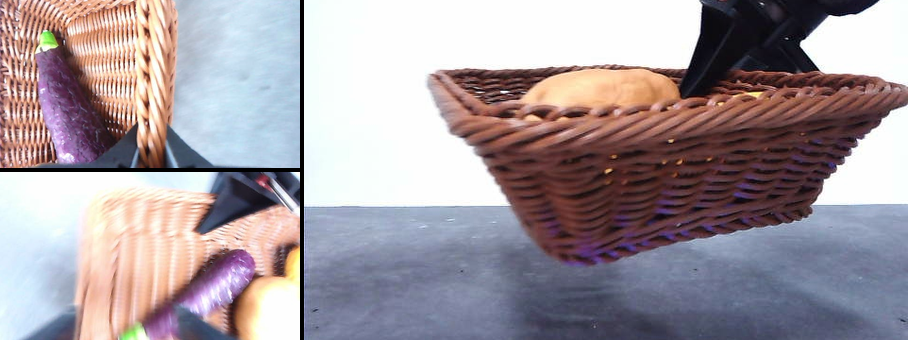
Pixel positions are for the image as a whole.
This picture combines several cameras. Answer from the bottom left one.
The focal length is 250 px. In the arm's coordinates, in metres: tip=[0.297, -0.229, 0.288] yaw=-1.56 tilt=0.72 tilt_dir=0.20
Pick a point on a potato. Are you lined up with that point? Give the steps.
Potato: pixel (267, 316)
Spot straight below the gripper: (157, 337)
Offset right in the image ≈ 0.123 m
Offset up in the image ≈ 0.015 m
Image right, in the arm's axes = (cos(yaw), sin(yaw)) = (cos(-1.56), sin(-1.56)) = (0.011, -1.000)
Image up, in the arm's axes = (-sin(yaw), cos(yaw)) = (1.000, 0.011)
Move = offset right · image right + offset up · image up = 0.123 · (0.011, -1.000) + 0.015 · (1.000, 0.011) = (0.016, -0.123) m
New position = tip + move = (0.297, -0.229) + (0.016, -0.123) = (0.313, -0.352) m
Distance to move = √(0.016² + (-0.123)²) = 0.124 m
Lined up (within 0.02 m)? 0.124 ≥ 0.02, so no
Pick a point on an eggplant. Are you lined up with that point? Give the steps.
Eggplant: pixel (211, 288)
Spot straight below the gripper: (157, 337)
Offset right in the image ≈ 0.067 m
Offset up in the image ≈ 0.042 m
Image right, in the arm's axes = (cos(yaw), sin(yaw)) = (cos(-1.56), sin(-1.56)) = (0.011, -1.000)
Image up, in the arm's axes = (-sin(yaw), cos(yaw)) = (1.000, 0.011)
Move = offset right · image right + offset up · image up = 0.067 · (0.011, -1.000) + 0.042 · (1.000, 0.011) = (0.043, -0.067) m
New position = tip + move = (0.297, -0.229) + (0.043, -0.067) = (0.340, -0.296) m
Distance to move = √(0.043² + (-0.067)²) = 0.080 m
Lined up (within 0.02 m)? 0.080 ≥ 0.02, so no
